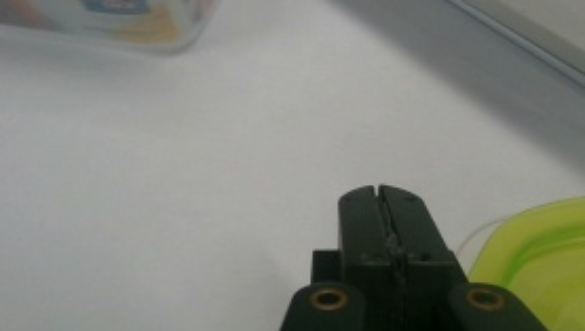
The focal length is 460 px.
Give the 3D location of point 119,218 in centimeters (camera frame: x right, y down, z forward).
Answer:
(-6.7, 2.1, 18.5)

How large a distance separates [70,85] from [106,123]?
0.105 ft

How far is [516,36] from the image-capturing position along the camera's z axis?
0.21 meters

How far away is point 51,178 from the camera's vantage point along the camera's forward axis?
0.654ft

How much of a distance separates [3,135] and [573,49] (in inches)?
9.85

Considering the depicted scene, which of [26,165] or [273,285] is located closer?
[273,285]

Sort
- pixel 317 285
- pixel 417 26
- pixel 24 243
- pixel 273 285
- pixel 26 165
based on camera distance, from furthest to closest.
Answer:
pixel 417 26 → pixel 26 165 → pixel 24 243 → pixel 273 285 → pixel 317 285

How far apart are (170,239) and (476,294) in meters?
0.13

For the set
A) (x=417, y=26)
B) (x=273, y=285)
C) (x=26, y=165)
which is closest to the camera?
(x=273, y=285)

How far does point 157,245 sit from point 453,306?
13.4cm

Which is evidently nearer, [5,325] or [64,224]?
[5,325]

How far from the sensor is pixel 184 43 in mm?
231

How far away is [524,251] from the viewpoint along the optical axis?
153mm

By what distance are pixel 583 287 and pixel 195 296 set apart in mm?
138

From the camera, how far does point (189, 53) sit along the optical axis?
9.09 inches

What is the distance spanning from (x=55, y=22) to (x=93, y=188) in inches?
3.54

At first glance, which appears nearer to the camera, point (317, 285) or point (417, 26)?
point (317, 285)

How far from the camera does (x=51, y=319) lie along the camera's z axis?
166 millimetres

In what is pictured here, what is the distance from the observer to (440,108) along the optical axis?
197 mm

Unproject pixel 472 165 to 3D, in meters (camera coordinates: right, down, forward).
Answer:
(0.073, 0.000, 0.180)

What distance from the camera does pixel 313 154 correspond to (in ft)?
0.63

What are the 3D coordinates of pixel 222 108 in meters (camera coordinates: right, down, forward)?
(-0.030, -0.025, 0.210)

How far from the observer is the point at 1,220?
191mm
